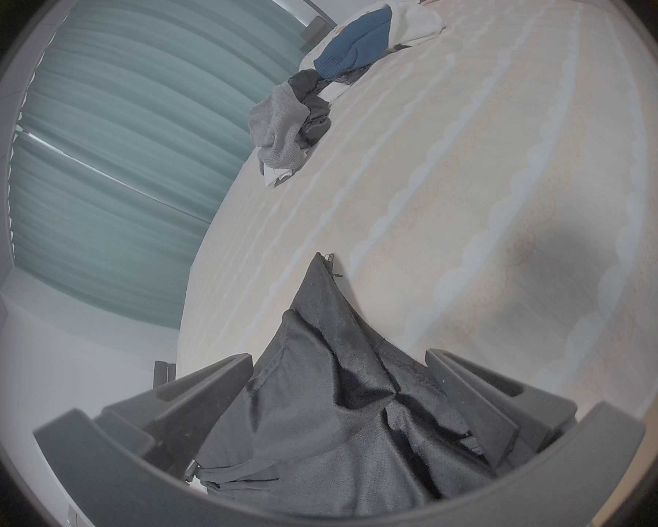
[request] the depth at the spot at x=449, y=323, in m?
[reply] 0.096 meters.
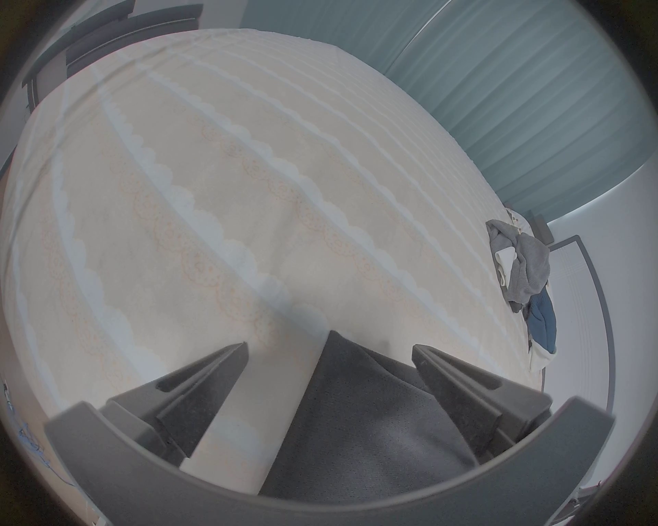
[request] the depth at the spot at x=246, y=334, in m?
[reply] 0.086 meters.
